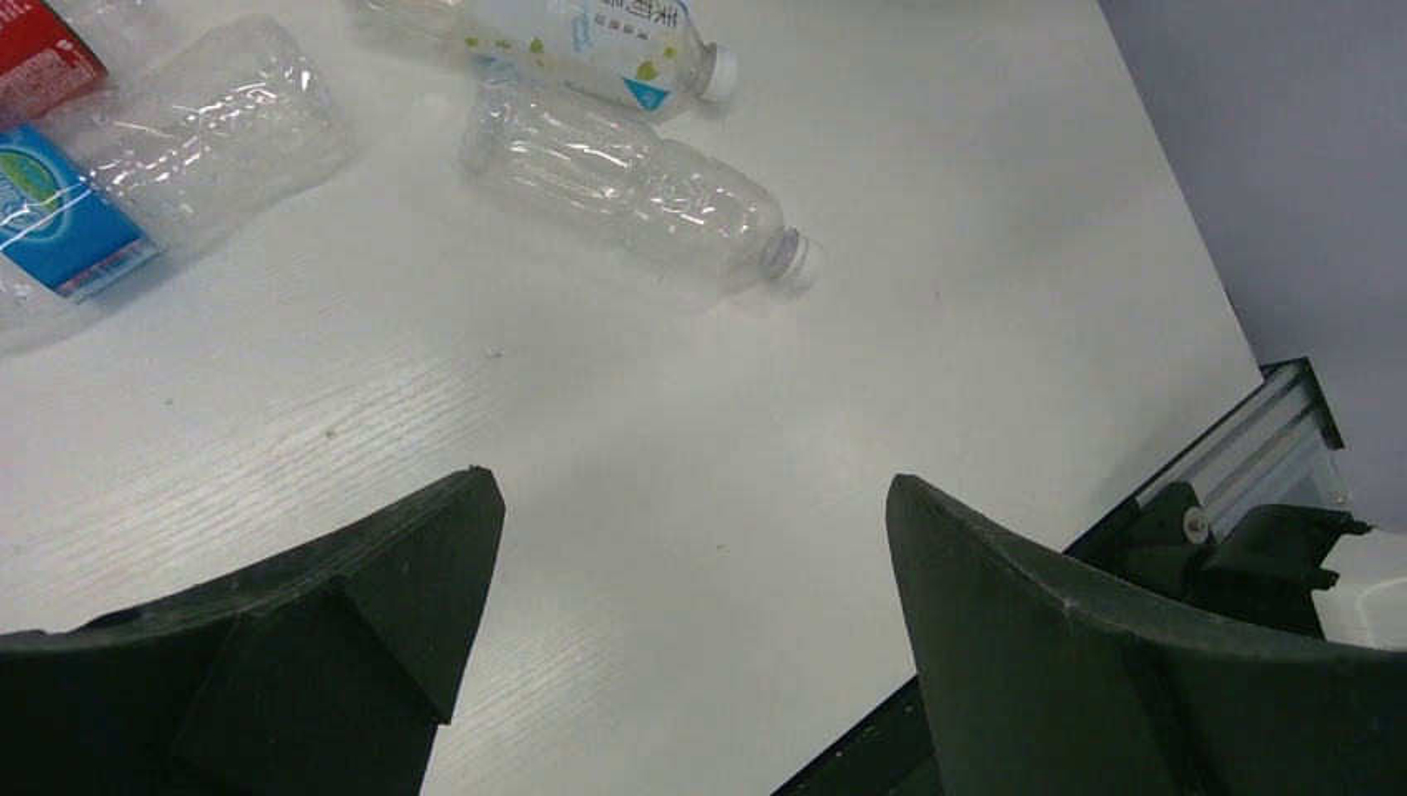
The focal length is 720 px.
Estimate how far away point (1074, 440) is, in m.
0.55
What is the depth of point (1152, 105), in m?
0.64
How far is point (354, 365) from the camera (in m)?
0.37
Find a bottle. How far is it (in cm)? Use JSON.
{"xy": [564, 156], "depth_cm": 41.5}
